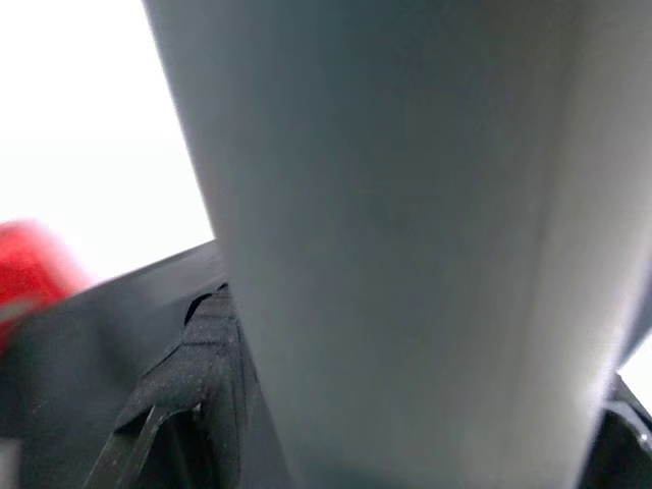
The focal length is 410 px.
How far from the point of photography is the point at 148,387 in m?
0.064

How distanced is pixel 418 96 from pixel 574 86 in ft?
0.046

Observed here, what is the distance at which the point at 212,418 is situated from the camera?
0.063 m

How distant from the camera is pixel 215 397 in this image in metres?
0.063

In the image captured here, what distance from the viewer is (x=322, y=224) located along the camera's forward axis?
0.143 feet

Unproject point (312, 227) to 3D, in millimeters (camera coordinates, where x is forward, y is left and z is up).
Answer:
(44, 1, 1)

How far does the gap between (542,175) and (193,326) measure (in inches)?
2.44

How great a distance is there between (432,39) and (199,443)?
63 mm

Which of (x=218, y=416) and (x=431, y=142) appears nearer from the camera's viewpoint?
(x=431, y=142)

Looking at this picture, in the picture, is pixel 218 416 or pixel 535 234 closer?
pixel 535 234

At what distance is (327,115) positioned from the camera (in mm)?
38

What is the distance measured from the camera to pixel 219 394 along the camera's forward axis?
0.212 ft

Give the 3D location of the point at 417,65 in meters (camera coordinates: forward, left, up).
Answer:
(0.035, -0.008, 0.015)

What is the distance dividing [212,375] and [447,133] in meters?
0.049

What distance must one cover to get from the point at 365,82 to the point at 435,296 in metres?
0.024

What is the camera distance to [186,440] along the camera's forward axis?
6.1cm

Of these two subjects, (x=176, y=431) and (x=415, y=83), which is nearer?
(x=415, y=83)

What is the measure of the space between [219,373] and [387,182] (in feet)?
0.138

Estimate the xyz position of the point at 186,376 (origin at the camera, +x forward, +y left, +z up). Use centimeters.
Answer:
(6.3, 2.1, -2.1)

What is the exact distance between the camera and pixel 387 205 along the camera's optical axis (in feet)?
0.135

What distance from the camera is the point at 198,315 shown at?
0.258 ft
